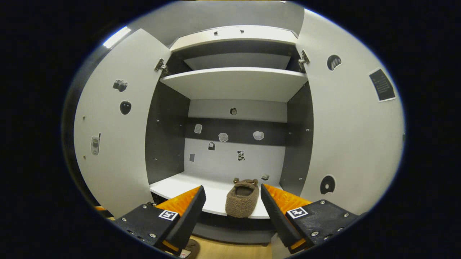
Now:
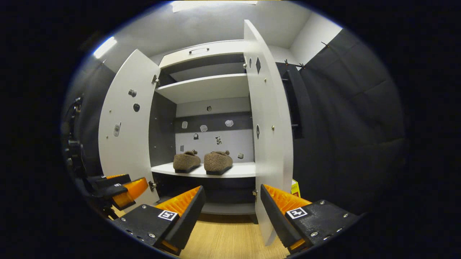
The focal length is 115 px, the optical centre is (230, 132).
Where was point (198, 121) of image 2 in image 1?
[216, 126]
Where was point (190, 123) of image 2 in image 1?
[205, 128]
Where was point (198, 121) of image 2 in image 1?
[217, 126]
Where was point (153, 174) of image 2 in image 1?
[153, 196]
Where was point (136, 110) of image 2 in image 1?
[124, 111]
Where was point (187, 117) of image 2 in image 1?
[202, 119]
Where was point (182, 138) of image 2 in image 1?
[194, 145]
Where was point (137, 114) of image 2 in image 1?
[126, 118]
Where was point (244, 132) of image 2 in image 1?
[275, 149]
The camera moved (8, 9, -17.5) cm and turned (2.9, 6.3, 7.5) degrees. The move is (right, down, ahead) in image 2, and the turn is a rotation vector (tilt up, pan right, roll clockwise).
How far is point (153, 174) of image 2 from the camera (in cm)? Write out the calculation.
In image 1: (153, 196)
Lens distortion: too large to triangulate
Depth by eye ≈ 43.2 cm
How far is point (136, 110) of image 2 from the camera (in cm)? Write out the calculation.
In image 1: (124, 111)
Lens distortion: too large to triangulate
Depth by eye ≈ 35.2 cm
